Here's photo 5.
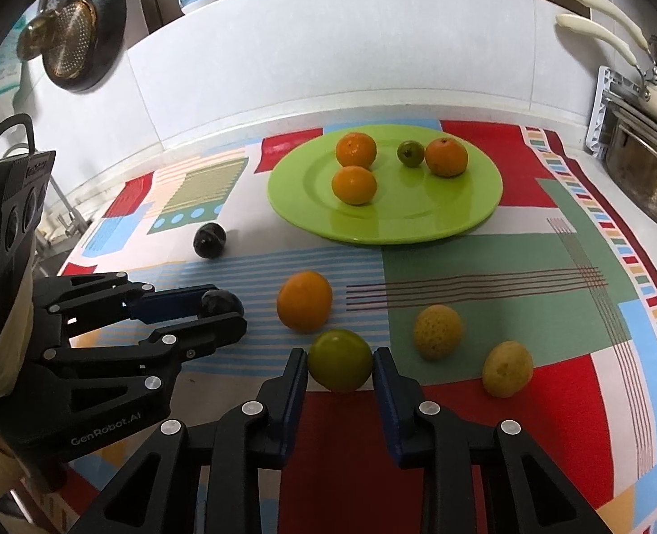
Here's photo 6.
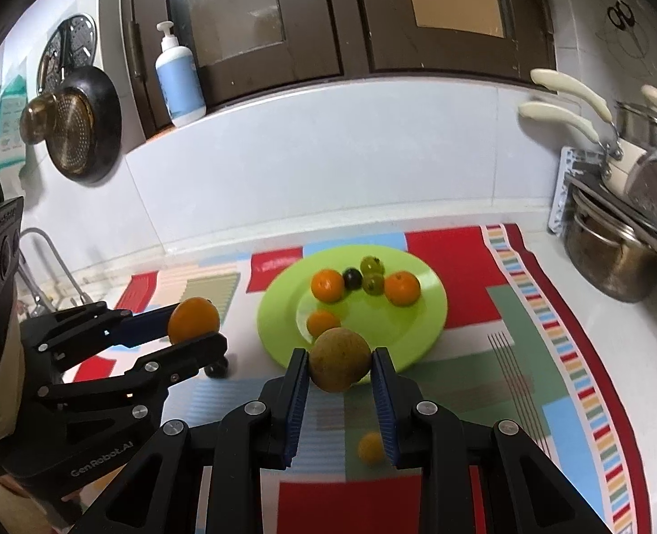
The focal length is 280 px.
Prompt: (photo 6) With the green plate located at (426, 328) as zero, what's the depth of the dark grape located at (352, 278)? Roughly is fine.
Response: 0.07 m

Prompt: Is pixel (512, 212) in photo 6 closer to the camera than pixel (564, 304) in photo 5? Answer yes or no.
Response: No

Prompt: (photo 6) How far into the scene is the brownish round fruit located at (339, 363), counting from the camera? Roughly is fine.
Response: 0.10 m

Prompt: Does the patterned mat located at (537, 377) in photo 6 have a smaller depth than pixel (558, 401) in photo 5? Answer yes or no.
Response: No

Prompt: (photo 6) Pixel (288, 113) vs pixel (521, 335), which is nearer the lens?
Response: Pixel (521, 335)

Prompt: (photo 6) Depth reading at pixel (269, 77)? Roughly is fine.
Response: 0.35 m

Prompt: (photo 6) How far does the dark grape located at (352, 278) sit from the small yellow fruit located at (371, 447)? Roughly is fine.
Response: 0.20 m

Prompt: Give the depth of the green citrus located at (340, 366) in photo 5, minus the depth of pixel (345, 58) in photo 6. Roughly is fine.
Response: -0.22 m

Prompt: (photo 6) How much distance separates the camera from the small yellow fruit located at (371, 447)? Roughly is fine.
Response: 0.17 m

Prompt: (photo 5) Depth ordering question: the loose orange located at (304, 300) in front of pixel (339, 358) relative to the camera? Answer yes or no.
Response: No

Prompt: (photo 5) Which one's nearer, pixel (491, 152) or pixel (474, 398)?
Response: Pixel (474, 398)

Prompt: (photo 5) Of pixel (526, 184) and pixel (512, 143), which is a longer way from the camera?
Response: Pixel (512, 143)

